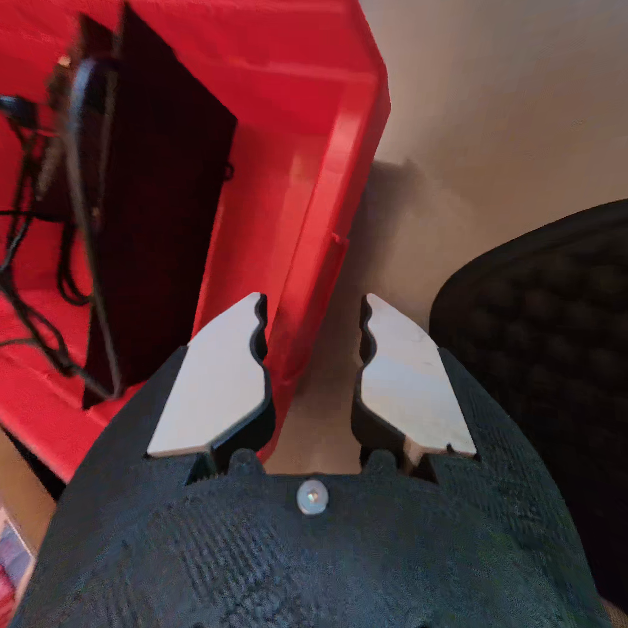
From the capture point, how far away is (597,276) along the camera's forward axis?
110mm

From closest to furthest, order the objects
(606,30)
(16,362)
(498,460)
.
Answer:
(498,460)
(606,30)
(16,362)

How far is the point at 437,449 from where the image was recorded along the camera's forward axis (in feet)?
0.203

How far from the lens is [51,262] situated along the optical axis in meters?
0.262

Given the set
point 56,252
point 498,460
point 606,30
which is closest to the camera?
point 498,460

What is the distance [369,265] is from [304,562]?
0.145 m

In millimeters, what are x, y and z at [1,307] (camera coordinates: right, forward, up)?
(-271, 232, 6)

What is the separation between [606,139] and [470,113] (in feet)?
0.190

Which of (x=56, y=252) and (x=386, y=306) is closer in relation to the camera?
(x=386, y=306)

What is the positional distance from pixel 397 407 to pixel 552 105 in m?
0.157

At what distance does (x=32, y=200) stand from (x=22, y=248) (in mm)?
56

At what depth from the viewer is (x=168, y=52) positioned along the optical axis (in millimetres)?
125

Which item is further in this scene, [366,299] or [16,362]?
[16,362]

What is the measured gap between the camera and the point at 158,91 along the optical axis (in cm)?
12.7

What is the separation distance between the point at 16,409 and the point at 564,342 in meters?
0.286

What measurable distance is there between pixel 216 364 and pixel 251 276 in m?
0.116

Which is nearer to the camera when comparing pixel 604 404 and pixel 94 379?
pixel 604 404

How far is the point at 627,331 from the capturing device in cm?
10.9

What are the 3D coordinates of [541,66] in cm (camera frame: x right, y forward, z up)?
(10.4, 12.2, 11.3)

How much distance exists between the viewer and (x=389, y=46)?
0.143 meters

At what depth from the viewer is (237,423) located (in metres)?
0.067

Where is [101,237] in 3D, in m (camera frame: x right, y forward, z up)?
(-0.102, 0.128, 0.036)

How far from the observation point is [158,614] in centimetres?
3.7
